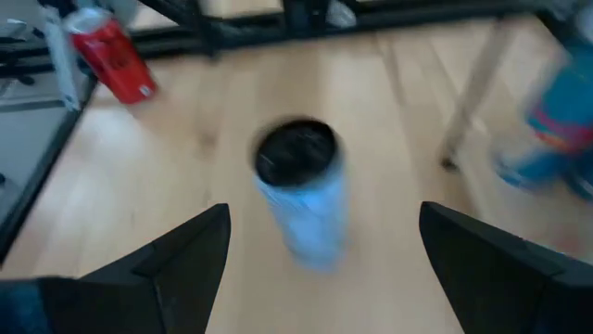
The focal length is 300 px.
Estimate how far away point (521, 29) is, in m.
0.439
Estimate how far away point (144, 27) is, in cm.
54.7
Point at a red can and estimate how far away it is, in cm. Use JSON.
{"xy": [104, 45], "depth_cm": 38.1}
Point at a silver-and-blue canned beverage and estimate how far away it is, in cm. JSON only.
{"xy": [299, 157], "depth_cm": 18.0}
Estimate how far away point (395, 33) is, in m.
0.472
